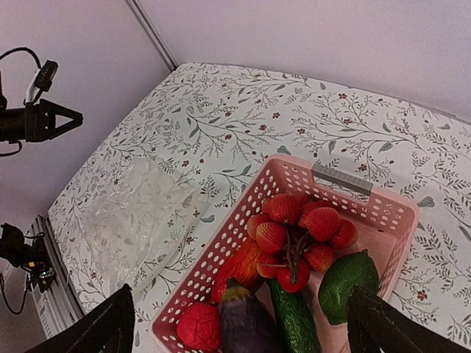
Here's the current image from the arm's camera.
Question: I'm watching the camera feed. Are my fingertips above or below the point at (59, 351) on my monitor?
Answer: In the photo, the fingertips are above the point at (59, 351).

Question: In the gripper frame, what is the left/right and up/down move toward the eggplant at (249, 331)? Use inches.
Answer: To center the eggplant at (249, 331) on the tool axis, the gripper moves 0.5 in to the right and 6.3 in down.

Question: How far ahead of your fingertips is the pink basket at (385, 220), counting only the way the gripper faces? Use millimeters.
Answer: Still 164 mm.

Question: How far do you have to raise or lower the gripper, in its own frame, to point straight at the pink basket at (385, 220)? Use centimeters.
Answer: In the gripper's own frame, the vertical correction needed to align with the pink basket at (385, 220) is 8.4 cm down.

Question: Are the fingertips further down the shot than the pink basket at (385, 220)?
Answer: Yes.

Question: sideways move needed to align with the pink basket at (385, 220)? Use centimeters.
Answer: Roughly 18.8 cm to the right for the pink basket at (385, 220).

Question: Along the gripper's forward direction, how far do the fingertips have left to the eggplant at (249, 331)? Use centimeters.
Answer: About 7.6 cm.

